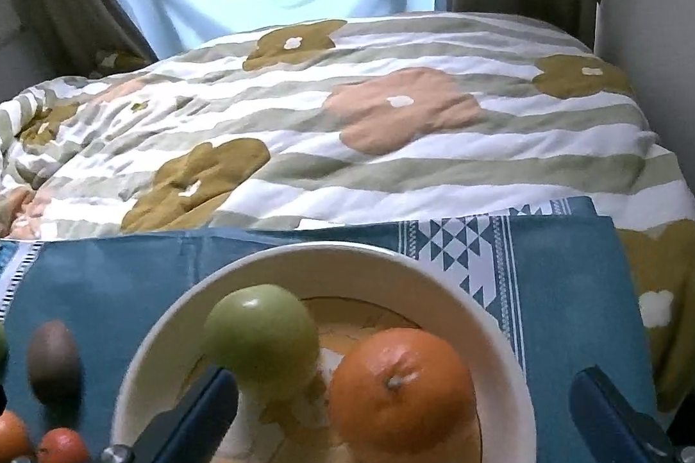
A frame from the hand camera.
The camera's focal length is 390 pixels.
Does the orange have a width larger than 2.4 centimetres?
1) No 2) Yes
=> 2) Yes
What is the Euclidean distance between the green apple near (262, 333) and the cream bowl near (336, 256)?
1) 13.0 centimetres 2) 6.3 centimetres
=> 2) 6.3 centimetres
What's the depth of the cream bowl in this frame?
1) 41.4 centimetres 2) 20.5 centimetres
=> 2) 20.5 centimetres
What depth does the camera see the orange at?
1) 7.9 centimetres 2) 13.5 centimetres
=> 2) 13.5 centimetres
